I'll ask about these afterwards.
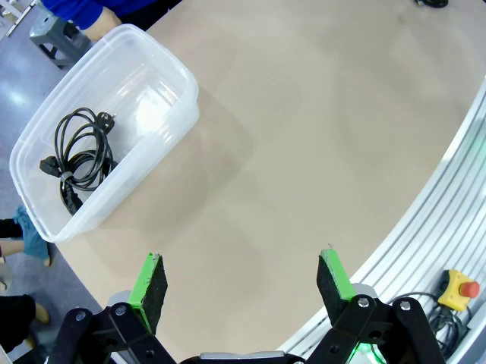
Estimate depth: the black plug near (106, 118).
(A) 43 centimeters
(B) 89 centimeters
A
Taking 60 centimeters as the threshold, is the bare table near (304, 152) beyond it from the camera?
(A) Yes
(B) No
B
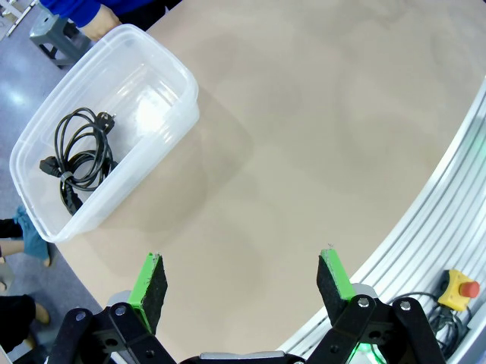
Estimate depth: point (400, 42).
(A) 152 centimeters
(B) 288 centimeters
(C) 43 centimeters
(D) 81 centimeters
C
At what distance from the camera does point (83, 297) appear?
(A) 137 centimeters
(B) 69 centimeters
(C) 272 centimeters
A
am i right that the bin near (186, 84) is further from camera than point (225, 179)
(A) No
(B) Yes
A
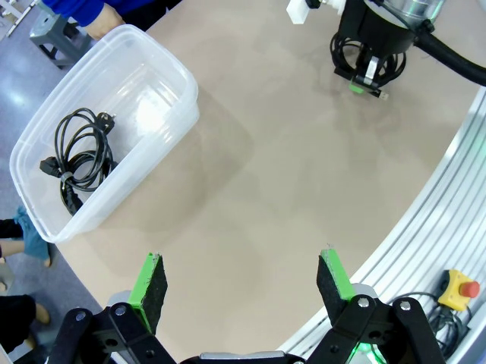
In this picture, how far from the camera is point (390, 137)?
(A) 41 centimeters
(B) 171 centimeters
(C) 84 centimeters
A
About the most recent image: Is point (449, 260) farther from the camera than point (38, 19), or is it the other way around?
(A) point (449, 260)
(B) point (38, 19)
B
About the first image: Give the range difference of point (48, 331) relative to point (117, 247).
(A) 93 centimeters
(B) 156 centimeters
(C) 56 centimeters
A
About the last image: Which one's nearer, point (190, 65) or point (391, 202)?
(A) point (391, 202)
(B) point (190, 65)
A
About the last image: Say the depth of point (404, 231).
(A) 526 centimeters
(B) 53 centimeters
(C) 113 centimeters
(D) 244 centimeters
B
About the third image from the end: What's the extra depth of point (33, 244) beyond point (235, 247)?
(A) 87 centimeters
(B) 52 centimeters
A
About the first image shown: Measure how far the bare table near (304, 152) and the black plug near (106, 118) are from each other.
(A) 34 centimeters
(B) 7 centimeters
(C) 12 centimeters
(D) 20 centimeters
A
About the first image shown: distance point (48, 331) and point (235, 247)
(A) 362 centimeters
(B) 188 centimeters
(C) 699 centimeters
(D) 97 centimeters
B
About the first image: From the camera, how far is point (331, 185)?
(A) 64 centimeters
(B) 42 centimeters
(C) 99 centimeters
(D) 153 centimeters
B
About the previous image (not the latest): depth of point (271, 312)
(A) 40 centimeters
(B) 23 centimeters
A
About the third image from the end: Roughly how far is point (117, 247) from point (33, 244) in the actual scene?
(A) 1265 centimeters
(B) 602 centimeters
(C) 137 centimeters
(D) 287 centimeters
C
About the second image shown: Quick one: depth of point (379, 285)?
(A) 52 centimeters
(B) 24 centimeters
A
